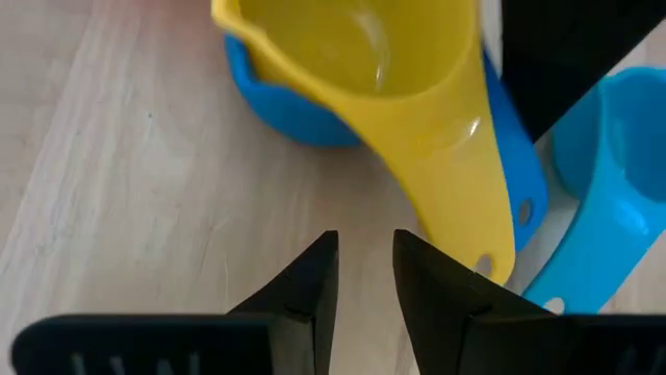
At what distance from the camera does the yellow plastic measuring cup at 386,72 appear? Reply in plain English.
Roughly 119 mm from the viewpoint.
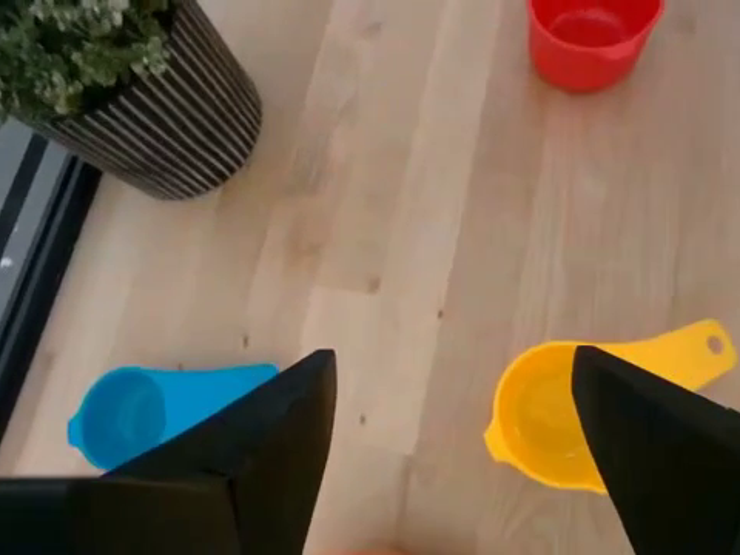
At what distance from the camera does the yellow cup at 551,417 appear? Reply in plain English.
Roughly 268 mm from the viewpoint.
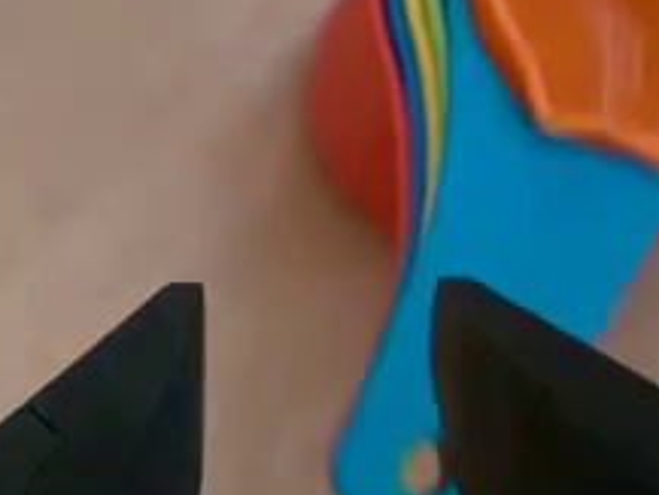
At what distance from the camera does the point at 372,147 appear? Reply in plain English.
Roughly 219 mm from the viewpoint.
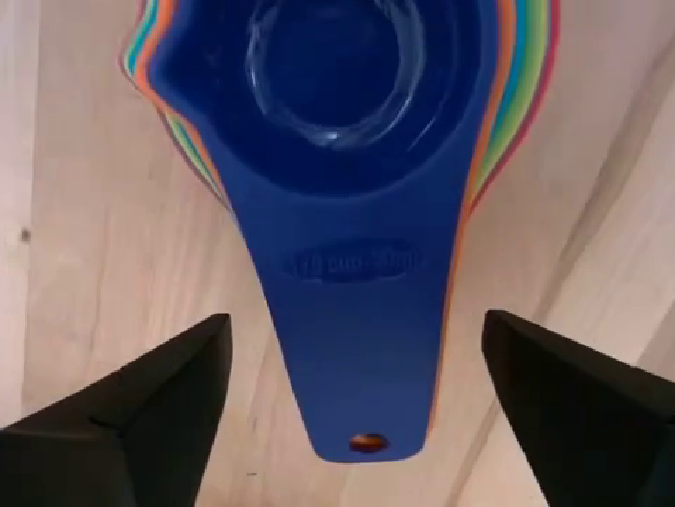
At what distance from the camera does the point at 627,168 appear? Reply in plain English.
Roughly 153 mm from the viewpoint.
